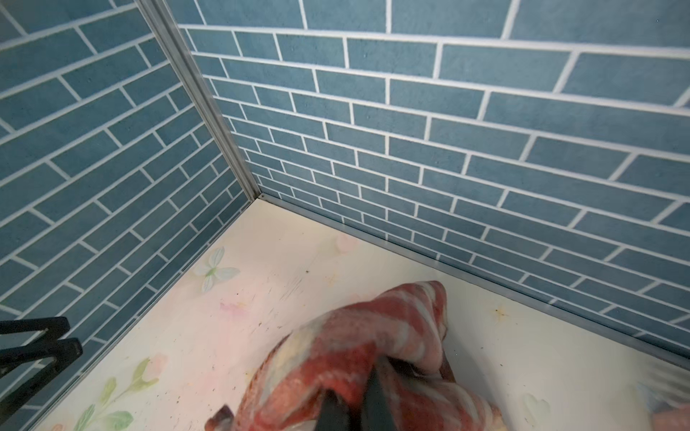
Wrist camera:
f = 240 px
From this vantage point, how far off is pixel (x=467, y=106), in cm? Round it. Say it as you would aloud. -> Thirty centimetres.
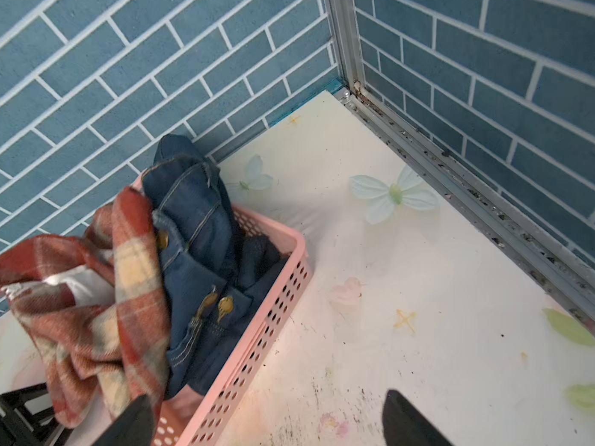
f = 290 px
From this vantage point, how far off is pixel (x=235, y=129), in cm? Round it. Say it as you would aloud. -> Fifty-six centimetres.
